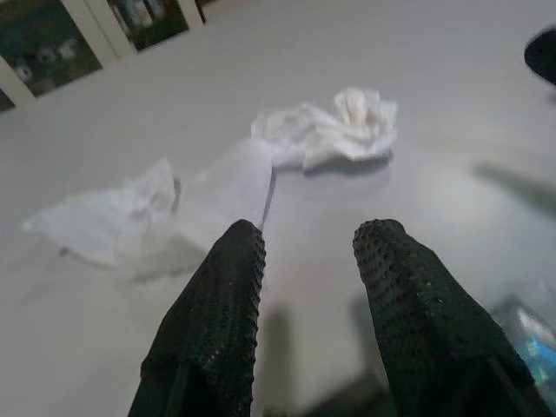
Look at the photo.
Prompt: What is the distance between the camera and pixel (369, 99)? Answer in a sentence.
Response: The depth is 23.9 centimeters.

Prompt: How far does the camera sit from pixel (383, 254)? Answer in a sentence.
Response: That's 8.3 centimeters.

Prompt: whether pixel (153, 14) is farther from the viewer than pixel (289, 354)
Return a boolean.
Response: True

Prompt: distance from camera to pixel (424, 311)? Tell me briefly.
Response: 6.4 centimeters from the camera.

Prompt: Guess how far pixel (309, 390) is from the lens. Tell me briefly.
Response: Around 13.6 centimeters.

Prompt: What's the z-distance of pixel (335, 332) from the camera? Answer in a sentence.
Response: Its depth is about 14.8 centimeters.

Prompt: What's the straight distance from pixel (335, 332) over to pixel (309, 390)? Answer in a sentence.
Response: The distance is about 2.5 centimeters.

